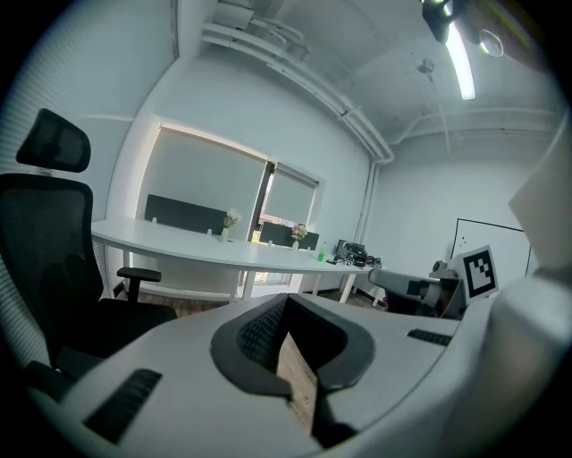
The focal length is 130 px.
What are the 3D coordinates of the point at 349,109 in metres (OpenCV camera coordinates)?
(0.855, -1.601, 1.350)

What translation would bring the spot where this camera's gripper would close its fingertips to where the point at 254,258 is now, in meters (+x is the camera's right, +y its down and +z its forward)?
(-0.226, 0.146, 0.793)

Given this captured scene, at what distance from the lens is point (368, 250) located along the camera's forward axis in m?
2.27

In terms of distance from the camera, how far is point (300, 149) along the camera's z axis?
1507 millimetres

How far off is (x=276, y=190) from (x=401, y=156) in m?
2.45

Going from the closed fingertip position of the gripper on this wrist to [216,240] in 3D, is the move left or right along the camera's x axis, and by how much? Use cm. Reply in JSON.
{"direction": "left", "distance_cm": 59.4}

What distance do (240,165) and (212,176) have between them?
33.1 centimetres

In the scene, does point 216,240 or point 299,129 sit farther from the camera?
point 299,129

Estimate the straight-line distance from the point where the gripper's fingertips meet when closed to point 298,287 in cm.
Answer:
185.1

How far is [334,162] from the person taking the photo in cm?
178.7

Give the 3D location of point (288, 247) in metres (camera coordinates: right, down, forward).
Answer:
(0.026, 0.211, 1.540)

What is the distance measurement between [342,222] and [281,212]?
3.331ft

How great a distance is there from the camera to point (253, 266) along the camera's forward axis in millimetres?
814

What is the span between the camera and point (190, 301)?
3.759 feet

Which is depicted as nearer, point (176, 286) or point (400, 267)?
point (176, 286)

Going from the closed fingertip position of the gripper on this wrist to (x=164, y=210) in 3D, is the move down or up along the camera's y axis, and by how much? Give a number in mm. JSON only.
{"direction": "up", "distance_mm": 216}

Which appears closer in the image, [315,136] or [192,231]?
[192,231]

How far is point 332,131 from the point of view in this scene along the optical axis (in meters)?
1.69

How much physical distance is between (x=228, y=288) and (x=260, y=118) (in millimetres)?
1960

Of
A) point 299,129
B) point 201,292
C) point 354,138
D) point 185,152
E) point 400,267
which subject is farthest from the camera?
point 354,138

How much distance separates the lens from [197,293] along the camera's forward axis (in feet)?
4.04

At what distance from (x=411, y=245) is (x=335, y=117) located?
2.29 metres

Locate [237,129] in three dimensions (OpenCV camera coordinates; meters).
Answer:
(-0.492, -1.012, 1.138)

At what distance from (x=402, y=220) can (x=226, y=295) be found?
2.81 meters

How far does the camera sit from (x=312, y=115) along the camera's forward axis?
150.5 cm

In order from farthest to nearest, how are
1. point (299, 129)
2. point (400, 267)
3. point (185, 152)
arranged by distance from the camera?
point (400, 267), point (299, 129), point (185, 152)

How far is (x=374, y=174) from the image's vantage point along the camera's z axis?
225.0 centimetres
